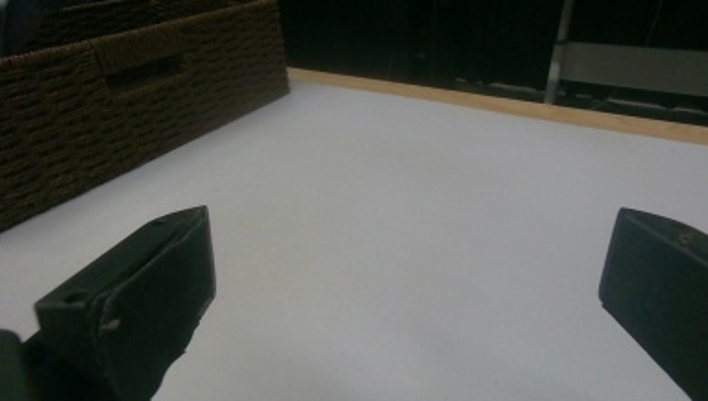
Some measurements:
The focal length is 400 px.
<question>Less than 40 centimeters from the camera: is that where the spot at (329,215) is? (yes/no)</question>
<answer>yes</answer>
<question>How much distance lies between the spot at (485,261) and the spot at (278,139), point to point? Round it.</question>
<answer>26 centimeters</answer>
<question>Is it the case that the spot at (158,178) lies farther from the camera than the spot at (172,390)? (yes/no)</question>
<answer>yes</answer>
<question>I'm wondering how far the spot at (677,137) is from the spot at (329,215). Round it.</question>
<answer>38 centimeters</answer>
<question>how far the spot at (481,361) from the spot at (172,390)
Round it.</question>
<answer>16 centimeters</answer>
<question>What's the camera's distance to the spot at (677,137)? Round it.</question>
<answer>41 centimeters</answer>
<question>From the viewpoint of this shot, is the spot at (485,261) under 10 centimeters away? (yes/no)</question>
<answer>no</answer>
